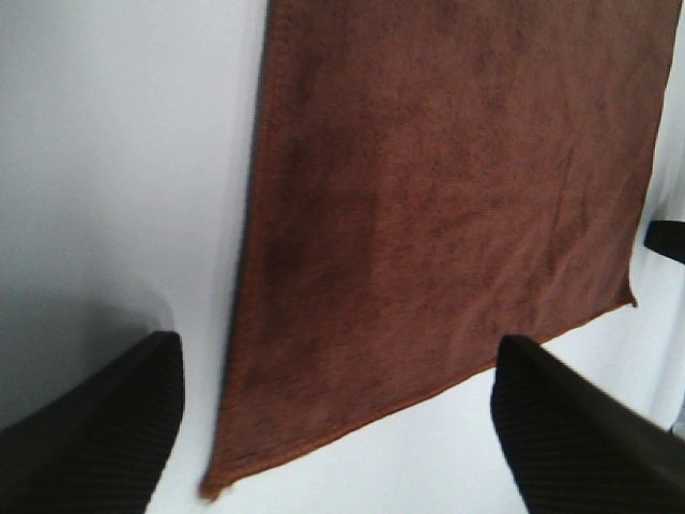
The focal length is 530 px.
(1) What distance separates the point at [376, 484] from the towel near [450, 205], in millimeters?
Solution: About 107 millimeters apart.
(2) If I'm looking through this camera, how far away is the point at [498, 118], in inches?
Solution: Roughly 8.2 inches.
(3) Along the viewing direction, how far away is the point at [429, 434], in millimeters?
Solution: Roughly 218 millimeters.
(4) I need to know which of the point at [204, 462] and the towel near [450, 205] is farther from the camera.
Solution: The towel near [450, 205] is deeper.
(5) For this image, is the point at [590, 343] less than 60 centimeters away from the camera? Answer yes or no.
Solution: Yes
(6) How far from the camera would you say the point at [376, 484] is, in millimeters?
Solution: I'd say 197 millimeters.
